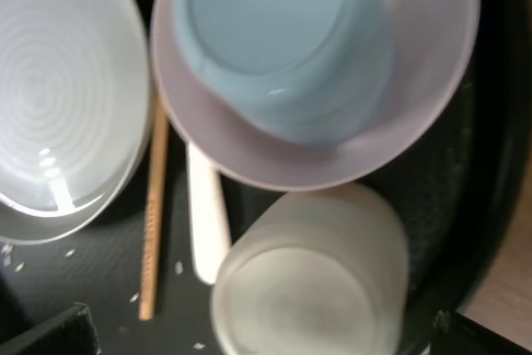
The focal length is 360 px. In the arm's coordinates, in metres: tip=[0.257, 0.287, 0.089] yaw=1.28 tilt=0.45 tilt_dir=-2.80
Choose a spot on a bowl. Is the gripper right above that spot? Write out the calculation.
Bowl: pixel (277, 164)
Spot straight below the gripper: (273, 310)
Offset right in the picture ≈ -0.013 m
Offset up in the picture ≈ 0.044 m
Picture right, in the arm's axes = (cos(yaw), sin(yaw)) = (cos(1.28), sin(1.28)) = (0.287, 0.958)
Picture up, in the arm's axes = (-sin(yaw), cos(yaw)) = (-0.958, 0.287)
Move = offset right × picture right + offset up × picture up = -0.013 × (0.287, 0.958) + 0.044 × (-0.958, 0.287) = (-0.046, 0.000) m
Target = tip + move = (0.257, 0.287) + (-0.046, 0.000) = (0.211, 0.287) m
Length of the move = √((-0.046)² + 0.000²) = 0.046 m
Lined up (within 0.02 m)? 0.046 ≥ 0.02, so no
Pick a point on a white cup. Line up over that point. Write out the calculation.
White cup: pixel (311, 290)
Spot straight below the gripper: (273, 310)
Offset right in the picture ≈ 0.011 m
Offset up in the picture ≈ 0.008 m
Picture right, in the arm's axes = (cos(yaw), sin(yaw)) = (cos(1.28), sin(1.28)) = (0.287, 0.958)
Picture up, in the arm's axes = (-sin(yaw), cos(yaw)) = (-0.958, 0.287)
Move = offset right × picture right + offset up × picture up = 0.011 × (0.287, 0.958) + 0.008 × (-0.958, 0.287) = (-0.005, 0.013) m
Target = tip + move = (0.257, 0.287) + (-0.005, 0.013) = (0.252, 0.300) m
Length of the move = √((-0.005)² + 0.013²) = 0.014 m
Lined up before moving (within 0.02 m)? 0.014 < 0.02, so yes
